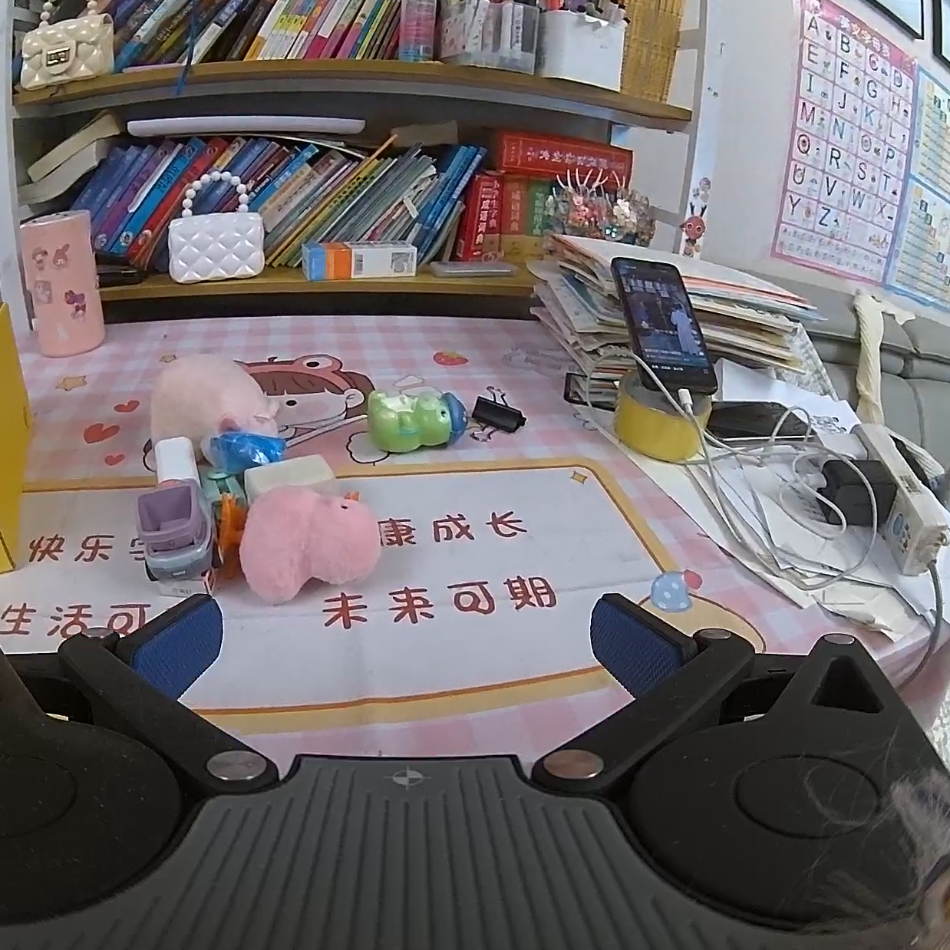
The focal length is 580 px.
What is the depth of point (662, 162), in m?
0.83
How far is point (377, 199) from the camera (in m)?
0.73
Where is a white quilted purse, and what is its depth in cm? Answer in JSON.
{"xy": [217, 245], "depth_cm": 66.8}
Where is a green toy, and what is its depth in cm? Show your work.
Pixel: (400, 421)
Endpoints: (368, 420), (466, 423)
Apparent size = √((466 − 368)² + (423 − 420)²) = 98 px
Actual size ≈ 7.5 cm
Distance from the camera = focal length × actual size ÷ apparent size = 580 × 7.5 ÷ 98 = 44.4 cm
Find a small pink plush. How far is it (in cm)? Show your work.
Pixel: (302, 536)
Endpoints: (239, 557), (374, 516)
Apparent size = √((374 − 239)² + (557 − 516)²) = 141 px
Actual size ≈ 7.7 cm
Distance from the camera = focal length × actual size ÷ apparent size = 580 × 7.7 ÷ 141 = 31.7 cm
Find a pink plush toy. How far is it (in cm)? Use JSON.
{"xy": [204, 397], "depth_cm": 38.0}
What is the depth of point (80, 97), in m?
0.58
